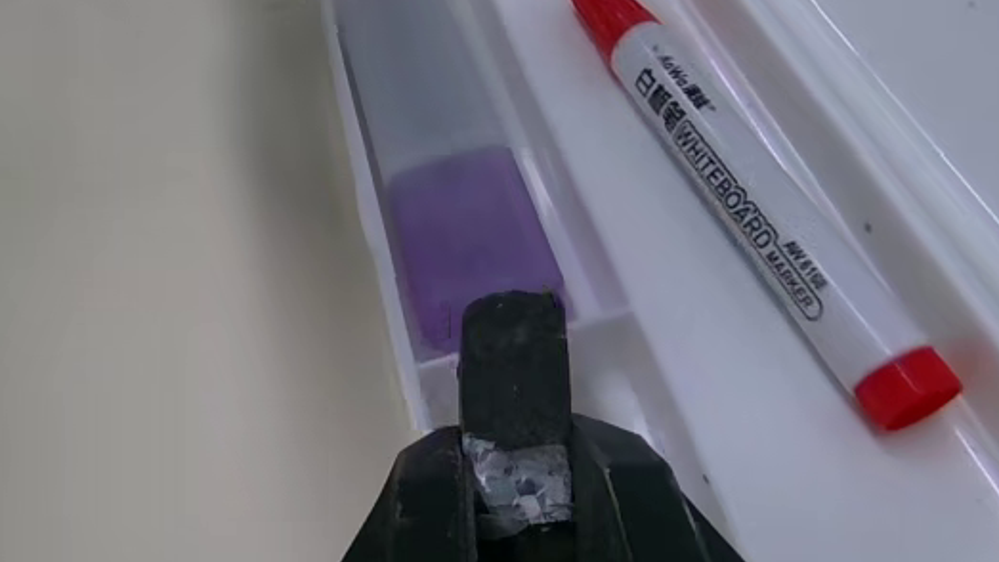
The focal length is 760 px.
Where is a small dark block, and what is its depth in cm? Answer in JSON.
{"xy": [514, 373], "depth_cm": 9.9}
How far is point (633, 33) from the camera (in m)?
0.17
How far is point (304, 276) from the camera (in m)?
0.17
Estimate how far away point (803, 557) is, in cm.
12.4
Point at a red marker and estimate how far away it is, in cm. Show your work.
Pixel: (740, 195)
Edge pixels: (719, 215), (782, 165)
Size in pixels = √((782 - 719)² + (215 - 165)²) = 80 px
Real size ≈ 1.5 cm
Depth = focal length × real size / size in pixels = 760 × 1.5 / 80 = 14.2 cm
